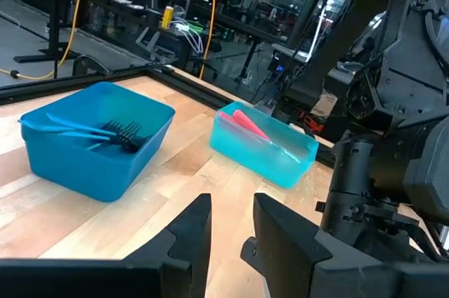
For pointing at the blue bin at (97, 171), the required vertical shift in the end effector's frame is down.
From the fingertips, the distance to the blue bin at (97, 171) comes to 21.7 centimetres.
